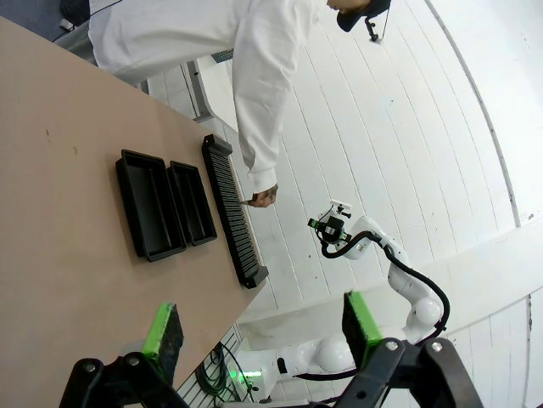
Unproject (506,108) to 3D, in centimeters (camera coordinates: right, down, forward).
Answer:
(177.1, -74.6, 172.1)

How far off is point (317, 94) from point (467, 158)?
1174 mm

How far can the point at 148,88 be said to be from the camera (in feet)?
7.86

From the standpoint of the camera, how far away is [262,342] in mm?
2064

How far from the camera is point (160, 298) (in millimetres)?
491

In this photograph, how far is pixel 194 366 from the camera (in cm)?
51.3

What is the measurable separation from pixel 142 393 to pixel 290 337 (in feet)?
6.92

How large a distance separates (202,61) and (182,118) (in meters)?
0.59

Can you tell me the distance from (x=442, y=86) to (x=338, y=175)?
104.4 cm

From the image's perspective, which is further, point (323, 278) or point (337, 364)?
point (323, 278)

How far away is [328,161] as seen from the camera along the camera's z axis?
208.0cm

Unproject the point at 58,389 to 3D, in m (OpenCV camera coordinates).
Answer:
(-0.229, 0.195, 0.231)

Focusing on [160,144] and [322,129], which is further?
[322,129]

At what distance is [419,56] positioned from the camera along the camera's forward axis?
189.8 cm

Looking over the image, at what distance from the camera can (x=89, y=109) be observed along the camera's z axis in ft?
1.42

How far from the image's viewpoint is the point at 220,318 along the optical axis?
68.3cm

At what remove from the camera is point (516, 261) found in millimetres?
1612

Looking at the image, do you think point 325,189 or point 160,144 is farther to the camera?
point 325,189

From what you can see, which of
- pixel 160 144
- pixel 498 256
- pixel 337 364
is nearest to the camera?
pixel 160 144

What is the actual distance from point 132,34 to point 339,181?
1629 millimetres

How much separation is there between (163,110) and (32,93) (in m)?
0.42

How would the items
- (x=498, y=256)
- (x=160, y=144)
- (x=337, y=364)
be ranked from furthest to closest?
(x=498, y=256), (x=337, y=364), (x=160, y=144)

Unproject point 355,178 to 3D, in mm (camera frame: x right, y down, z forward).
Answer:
(578, -200, 2034)
